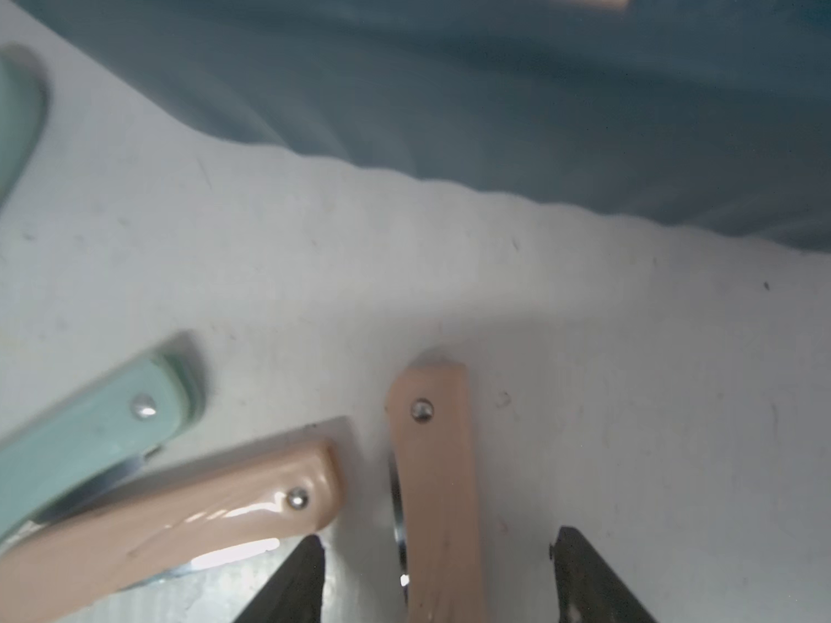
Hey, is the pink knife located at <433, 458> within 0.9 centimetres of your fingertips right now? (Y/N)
N

